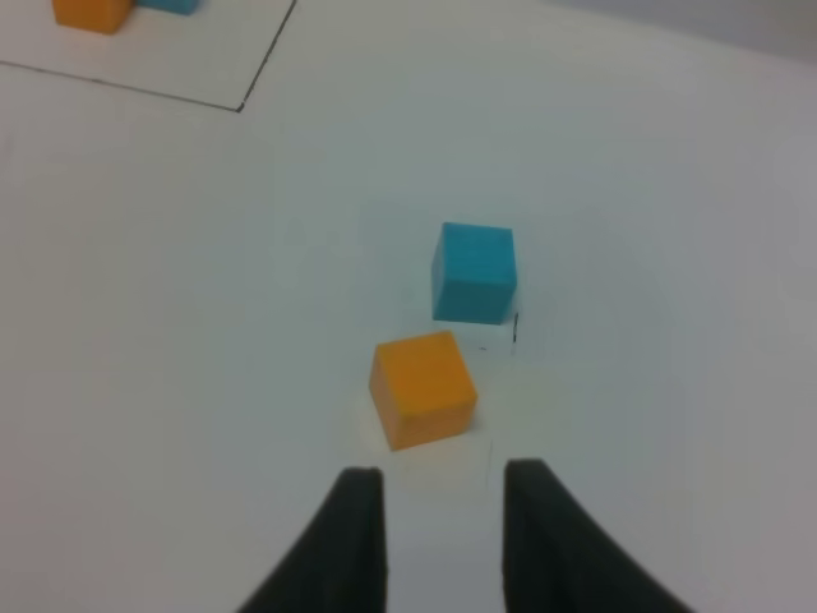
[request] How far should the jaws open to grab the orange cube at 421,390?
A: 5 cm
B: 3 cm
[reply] A
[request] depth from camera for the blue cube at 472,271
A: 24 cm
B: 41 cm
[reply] B
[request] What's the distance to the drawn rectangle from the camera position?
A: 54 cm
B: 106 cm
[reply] A
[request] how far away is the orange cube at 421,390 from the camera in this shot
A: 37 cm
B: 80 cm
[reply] A
